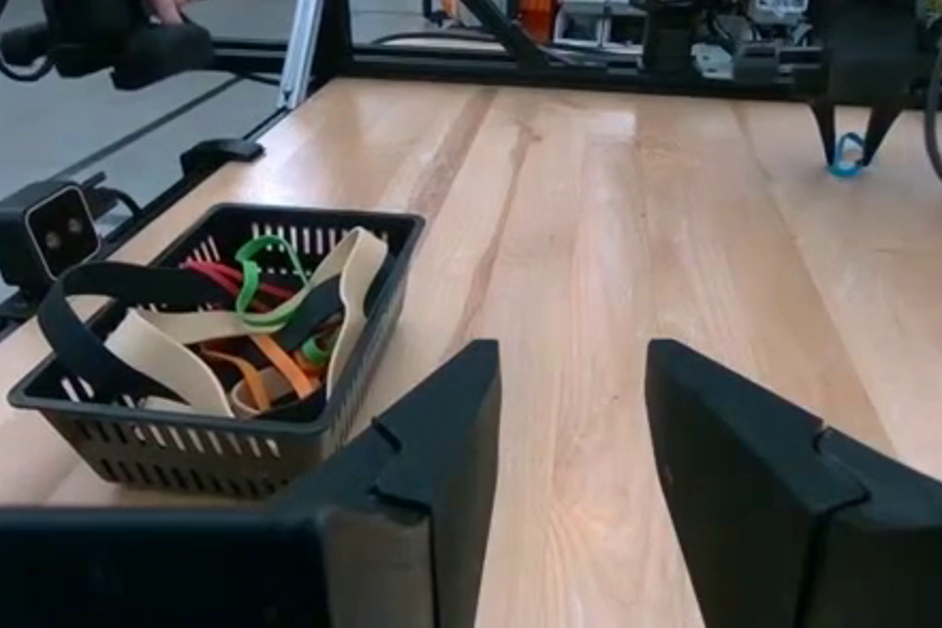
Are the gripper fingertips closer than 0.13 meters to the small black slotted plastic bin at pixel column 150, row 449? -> No.
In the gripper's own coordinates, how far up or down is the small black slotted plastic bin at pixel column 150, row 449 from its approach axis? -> Down by 0.097 meters.
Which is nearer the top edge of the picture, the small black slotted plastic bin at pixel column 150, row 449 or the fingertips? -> The fingertips.
